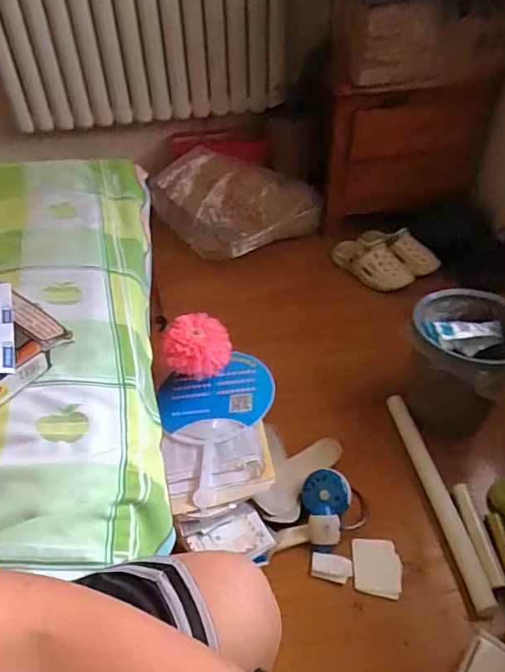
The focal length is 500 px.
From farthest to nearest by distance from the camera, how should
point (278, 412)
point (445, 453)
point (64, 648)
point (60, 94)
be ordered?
point (60, 94), point (278, 412), point (445, 453), point (64, 648)

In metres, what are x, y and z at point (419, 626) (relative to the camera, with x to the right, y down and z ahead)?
(0.286, 0.500, 0.856)

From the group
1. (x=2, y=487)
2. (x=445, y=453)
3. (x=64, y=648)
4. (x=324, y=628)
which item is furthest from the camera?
(x=445, y=453)

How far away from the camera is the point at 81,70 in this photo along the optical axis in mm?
1628

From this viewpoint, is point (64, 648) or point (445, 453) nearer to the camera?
point (64, 648)

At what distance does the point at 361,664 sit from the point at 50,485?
616 mm

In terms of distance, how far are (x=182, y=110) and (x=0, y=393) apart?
1.401 m

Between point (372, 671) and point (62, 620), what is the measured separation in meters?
0.745

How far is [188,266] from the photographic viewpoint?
5.305 ft

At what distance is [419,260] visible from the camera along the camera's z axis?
158.2 centimetres

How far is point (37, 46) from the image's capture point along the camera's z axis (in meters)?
1.563

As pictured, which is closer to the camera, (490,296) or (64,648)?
(64,648)

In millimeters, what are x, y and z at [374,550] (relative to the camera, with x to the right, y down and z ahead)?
(231, 408, 947)

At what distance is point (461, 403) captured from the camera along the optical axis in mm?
1153

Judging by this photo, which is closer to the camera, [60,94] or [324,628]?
[324,628]

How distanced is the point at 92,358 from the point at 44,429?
0.475 ft

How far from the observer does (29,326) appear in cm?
72.7

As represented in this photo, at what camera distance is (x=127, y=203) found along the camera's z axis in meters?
1.157

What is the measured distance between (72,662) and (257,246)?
1.451 meters

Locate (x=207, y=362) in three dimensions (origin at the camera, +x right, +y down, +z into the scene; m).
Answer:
(-0.095, 0.057, 1.065)

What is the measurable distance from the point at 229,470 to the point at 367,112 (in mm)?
1186

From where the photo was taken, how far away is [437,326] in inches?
41.52

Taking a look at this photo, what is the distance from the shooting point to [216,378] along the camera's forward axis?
114.5 cm
